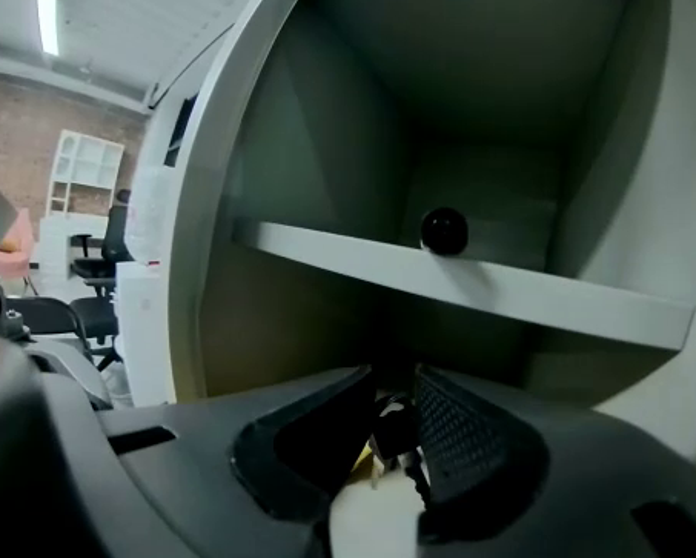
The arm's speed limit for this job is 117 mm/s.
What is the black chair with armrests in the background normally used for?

Sitting on

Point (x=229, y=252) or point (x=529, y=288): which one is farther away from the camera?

Point (x=229, y=252), by depth.

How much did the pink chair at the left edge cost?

Can't tell from the photo

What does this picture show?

A wide-angle view past dark gripper jaws into a pale shelving unit with a round, dark object on its shelf, with a room containing chairs and a brick wall off to the left.

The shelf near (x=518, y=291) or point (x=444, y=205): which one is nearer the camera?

I'd say the shelf near (x=518, y=291).

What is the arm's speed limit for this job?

117 mm/s

